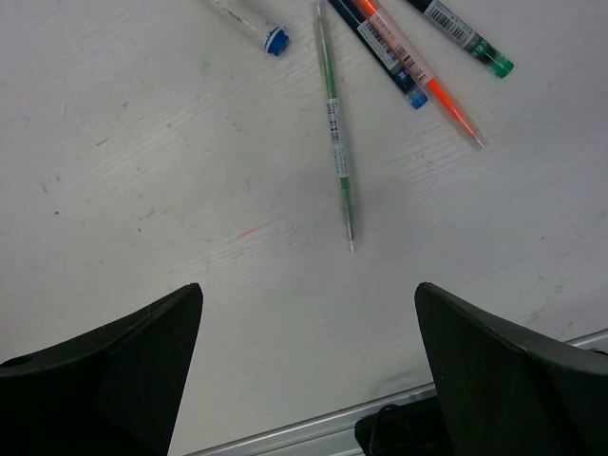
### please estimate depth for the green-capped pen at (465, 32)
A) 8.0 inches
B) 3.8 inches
A

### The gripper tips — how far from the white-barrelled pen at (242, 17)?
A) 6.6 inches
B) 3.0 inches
A

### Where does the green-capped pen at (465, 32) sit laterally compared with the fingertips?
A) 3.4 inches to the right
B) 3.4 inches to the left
A

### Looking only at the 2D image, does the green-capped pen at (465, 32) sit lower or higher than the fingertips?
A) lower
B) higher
B

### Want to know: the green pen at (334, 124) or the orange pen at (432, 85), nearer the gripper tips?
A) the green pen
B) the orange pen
A

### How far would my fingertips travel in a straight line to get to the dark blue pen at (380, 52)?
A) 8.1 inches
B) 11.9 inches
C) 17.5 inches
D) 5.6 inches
D

